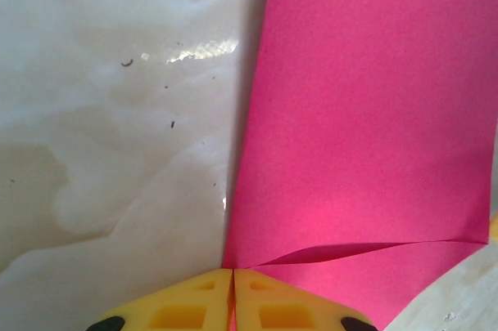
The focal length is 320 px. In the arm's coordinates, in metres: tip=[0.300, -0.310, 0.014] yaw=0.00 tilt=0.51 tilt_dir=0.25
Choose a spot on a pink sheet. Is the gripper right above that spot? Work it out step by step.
Pink sheet: pixel (362, 192)
Spot straight below the gripper: (232, 282)
Gap right in the picture ≈ 0.047 m
Gap up in the picture ≈ 0.020 m
Picture right, in the arm's axes = (cos(yaw), sin(yaw)) = (cos(0.00), sin(0.00)) = (1.000, 0.000)
Picture up, in the arm's axes = (-sin(yaw), cos(yaw)) = (0.000, 1.000)
Move = gap right × picture right + gap up × picture up = 0.047 × (1.000, 0.000) + 0.020 × (0.000, 1.000) = (0.047, 0.020) m
New position = tip + move = (0.300, -0.310) + (0.047, 0.020) = (0.347, -0.290) m
Distance to move = √(0.047² + 0.020²) = 0.051 m
Lined up (within 0.02 m)? 0.051 ≥ 0.02, so no
